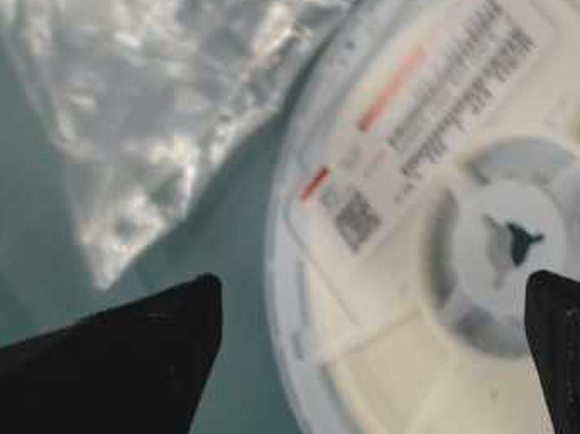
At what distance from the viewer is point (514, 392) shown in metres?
0.28

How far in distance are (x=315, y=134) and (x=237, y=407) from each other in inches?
3.68

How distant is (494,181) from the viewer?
285mm

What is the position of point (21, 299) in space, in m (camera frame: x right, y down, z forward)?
(-0.107, 0.033, 0.447)

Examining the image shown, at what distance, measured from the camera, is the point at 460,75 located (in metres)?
0.29

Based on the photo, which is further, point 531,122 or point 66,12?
point 66,12

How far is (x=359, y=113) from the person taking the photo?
320 mm

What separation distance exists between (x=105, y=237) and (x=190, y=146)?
0.181 feet

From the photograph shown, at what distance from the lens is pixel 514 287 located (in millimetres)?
279

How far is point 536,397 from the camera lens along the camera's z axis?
0.892 feet

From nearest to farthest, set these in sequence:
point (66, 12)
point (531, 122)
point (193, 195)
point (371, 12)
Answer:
point (531, 122), point (371, 12), point (193, 195), point (66, 12)

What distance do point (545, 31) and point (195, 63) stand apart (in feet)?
0.46

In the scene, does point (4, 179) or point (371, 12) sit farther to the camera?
point (4, 179)

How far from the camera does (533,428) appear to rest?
0.892 ft

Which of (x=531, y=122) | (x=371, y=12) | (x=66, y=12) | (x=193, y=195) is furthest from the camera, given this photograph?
(x=66, y=12)

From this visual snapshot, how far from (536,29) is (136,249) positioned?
0.18 meters

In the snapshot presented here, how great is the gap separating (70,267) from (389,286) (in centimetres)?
16.1

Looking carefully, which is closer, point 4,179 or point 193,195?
point 193,195

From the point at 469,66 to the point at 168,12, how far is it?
13.4 cm

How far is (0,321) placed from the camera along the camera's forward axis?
0.46m

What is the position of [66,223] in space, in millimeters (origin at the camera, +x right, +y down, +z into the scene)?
(-85, 3, 426)

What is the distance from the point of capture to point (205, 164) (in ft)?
1.22

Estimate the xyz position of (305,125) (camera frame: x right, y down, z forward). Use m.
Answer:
(0.005, -0.028, 0.335)
